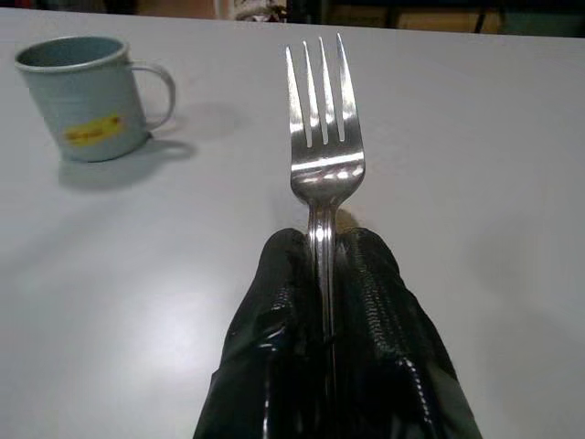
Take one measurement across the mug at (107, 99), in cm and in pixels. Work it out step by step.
True span: about 10.0 cm
Edge pixels: (76, 37), (133, 149)
Span in pixels = sqrt((133 - 76)^2 + (149 - 37)^2) = 126 px
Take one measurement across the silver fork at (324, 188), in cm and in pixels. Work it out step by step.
True span: about 2.0 cm
Edge pixels: (293, 189), (357, 187)
Span in pixels = sqrt((357 - 293)^2 + (189 - 187)^2) = 64 px
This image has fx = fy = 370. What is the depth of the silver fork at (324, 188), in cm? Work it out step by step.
Distance from the camera = focal length * true span / span in pixels = 370 * 2.0 / 64 = 11.6 cm
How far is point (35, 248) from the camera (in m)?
0.237
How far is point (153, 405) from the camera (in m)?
0.166
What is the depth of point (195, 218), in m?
0.258
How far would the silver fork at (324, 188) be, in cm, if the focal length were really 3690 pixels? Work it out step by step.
Distance from the camera = focal length * true span / span in pixels = 3690 * 2.0 / 64 = 115.3 cm
